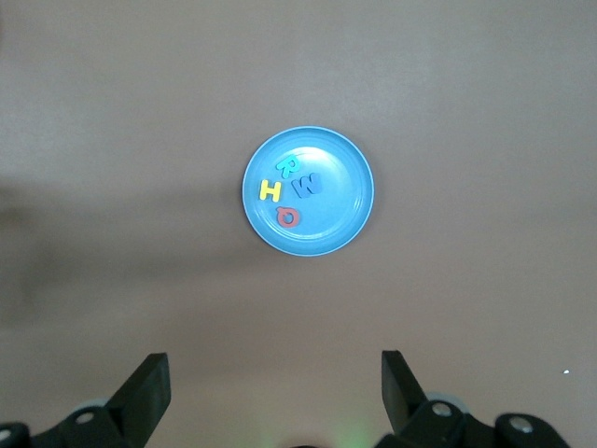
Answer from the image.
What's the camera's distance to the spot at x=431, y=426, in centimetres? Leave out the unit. 9.8
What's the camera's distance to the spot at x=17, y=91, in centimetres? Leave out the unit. 52.4
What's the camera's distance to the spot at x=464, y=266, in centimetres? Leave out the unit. 59.7
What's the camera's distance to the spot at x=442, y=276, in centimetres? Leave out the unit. 60.0
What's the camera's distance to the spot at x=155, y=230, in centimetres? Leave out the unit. 57.5
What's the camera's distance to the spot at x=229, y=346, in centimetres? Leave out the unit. 62.6
